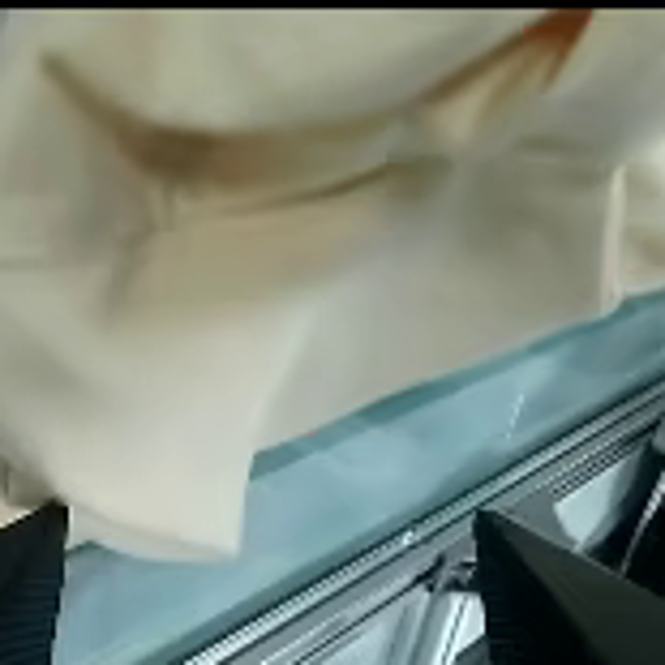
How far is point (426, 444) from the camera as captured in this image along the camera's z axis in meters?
0.354

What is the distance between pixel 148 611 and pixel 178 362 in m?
0.101

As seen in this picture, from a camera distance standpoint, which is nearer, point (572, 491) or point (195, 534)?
point (195, 534)

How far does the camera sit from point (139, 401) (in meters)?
0.193

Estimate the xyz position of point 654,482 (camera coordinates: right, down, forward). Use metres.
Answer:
(0.178, 0.084, 0.577)

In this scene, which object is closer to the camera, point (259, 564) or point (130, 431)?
point (130, 431)

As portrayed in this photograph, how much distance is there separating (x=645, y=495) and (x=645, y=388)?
0.085 meters

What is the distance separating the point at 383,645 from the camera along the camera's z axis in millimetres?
401

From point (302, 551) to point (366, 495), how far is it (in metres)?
0.031

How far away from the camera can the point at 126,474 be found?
0.197 m

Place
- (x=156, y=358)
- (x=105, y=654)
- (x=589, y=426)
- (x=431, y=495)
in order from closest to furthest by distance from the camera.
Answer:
(x=156, y=358) → (x=105, y=654) → (x=431, y=495) → (x=589, y=426)

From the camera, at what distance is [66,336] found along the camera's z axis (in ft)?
0.584

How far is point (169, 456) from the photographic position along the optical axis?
0.668ft

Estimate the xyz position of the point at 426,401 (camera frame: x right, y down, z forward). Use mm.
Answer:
(31, 23, 340)

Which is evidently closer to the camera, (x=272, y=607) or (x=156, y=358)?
(x=156, y=358)

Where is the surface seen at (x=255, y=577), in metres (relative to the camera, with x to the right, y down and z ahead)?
(-0.023, 0.073, 0.302)

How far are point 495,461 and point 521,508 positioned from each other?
0.028 metres

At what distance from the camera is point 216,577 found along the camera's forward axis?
0.286 m

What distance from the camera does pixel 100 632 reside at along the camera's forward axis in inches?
10.08

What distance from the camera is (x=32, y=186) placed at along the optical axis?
0.165 meters

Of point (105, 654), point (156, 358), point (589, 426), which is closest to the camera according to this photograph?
point (156, 358)

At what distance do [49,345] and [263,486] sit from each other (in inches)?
4.67

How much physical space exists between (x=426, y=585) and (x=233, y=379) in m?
0.216
